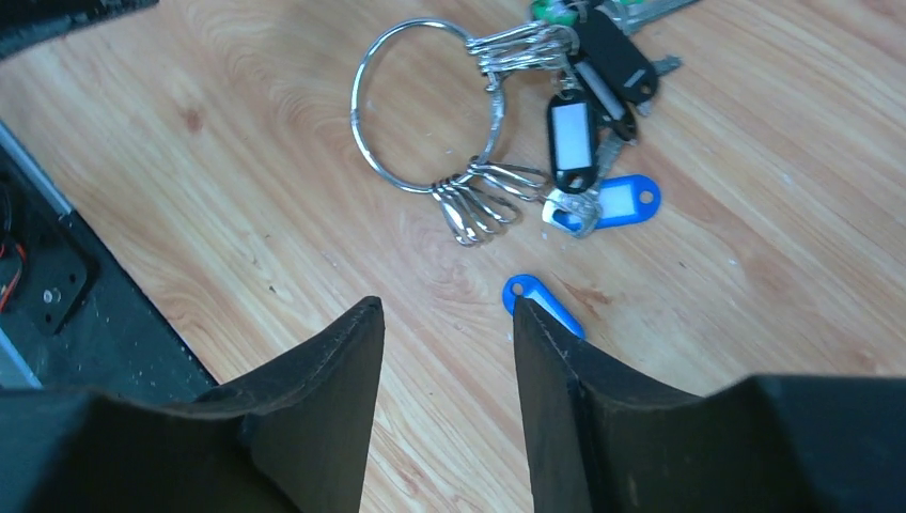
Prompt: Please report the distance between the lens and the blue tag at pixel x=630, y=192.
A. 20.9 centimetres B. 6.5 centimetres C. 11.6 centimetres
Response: A

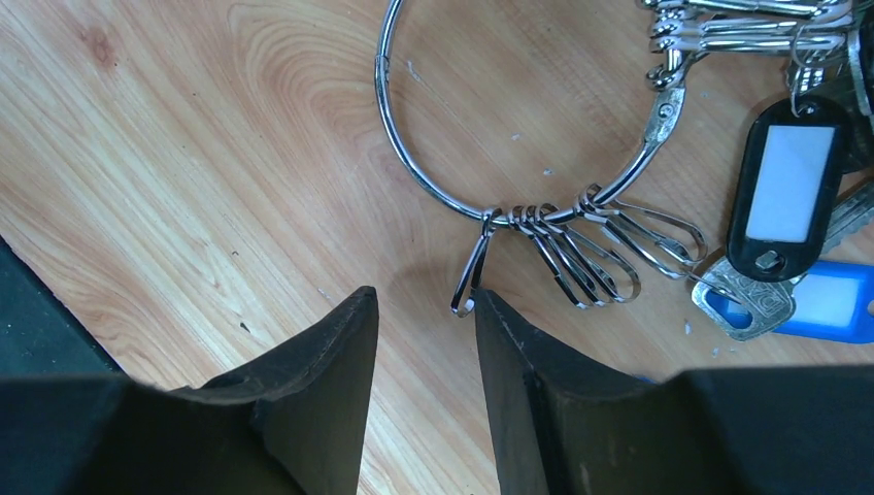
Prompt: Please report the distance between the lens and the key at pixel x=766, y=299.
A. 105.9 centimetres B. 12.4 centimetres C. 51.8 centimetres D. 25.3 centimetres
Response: B

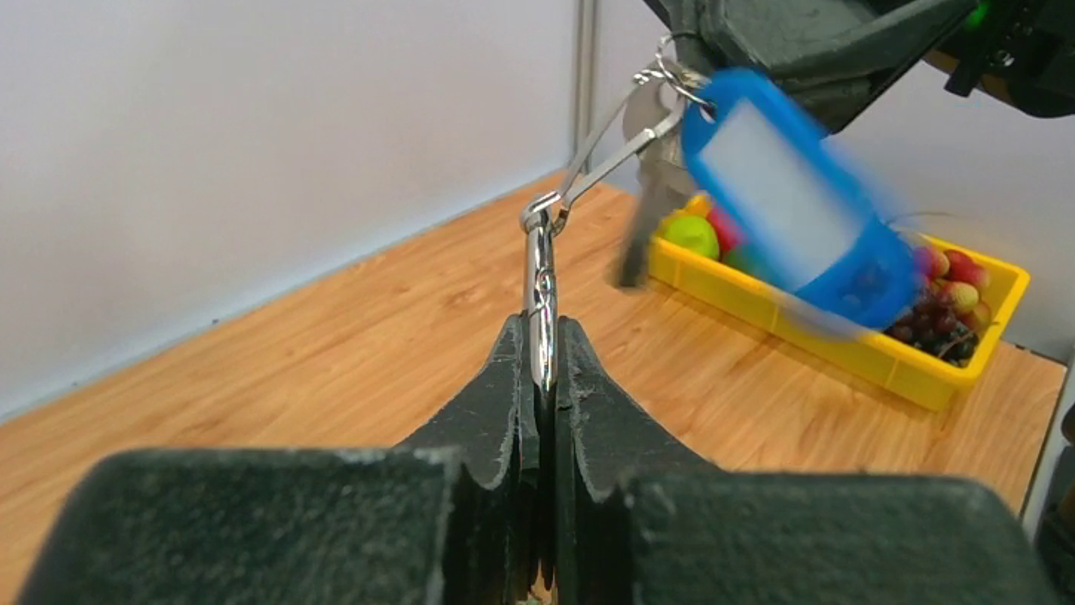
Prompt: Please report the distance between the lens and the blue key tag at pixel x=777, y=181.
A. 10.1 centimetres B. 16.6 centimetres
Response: A

